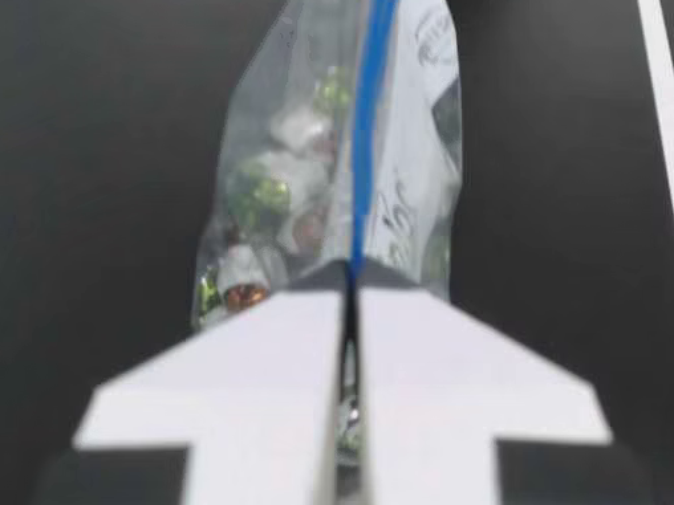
Q: Assess if pixel (x=120, y=282) is at a larger distance from the camera than pixel (x=138, y=48).
A: No.
Q: Assess if pixel (x=141, y=243) is at a larger distance from the camera than pixel (x=147, y=9).
A: No.
Q: Please report the distance between the lens and pixel (x=547, y=332). Answer in a sentence.
A: Pixel (x=547, y=332) appears at a camera distance of 11.5 in.
Q: Estimate depth: pixel (x=67, y=223). Answer in a sentence.
A: In camera coordinates, pixel (x=67, y=223) has a depth of 12.0 in.
Q: From the camera's point of view, is pixel (x=61, y=294) more than 6 in away?
A: Yes.
